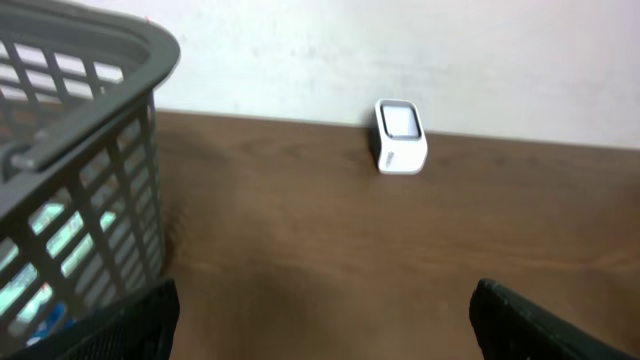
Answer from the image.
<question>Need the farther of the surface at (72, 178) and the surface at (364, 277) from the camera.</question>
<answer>the surface at (364, 277)</answer>
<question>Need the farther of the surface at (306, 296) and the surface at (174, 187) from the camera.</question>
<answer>the surface at (174, 187)</answer>
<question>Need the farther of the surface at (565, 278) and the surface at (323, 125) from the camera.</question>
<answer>the surface at (323, 125)</answer>
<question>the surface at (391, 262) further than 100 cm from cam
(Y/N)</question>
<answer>N</answer>
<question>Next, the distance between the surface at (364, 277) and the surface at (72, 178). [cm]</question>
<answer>35.4 cm</answer>
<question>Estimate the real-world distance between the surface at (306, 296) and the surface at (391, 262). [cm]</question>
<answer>13.4 cm</answer>
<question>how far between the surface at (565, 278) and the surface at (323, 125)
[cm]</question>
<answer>49.1 cm</answer>
